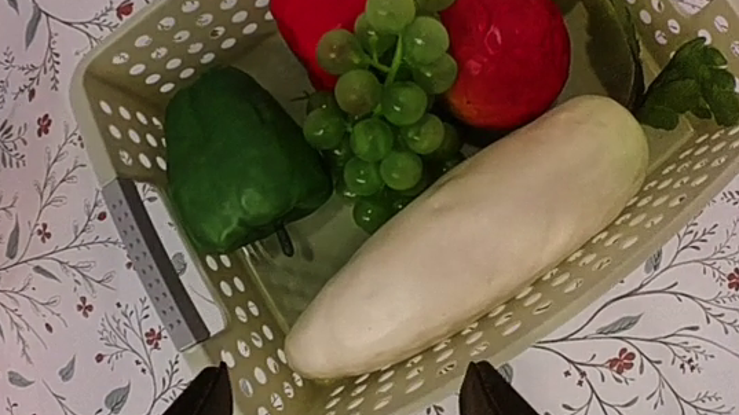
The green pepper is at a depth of 19.3 cm.
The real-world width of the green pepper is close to 6.7 cm.
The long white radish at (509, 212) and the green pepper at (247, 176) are 10.8 cm apart.
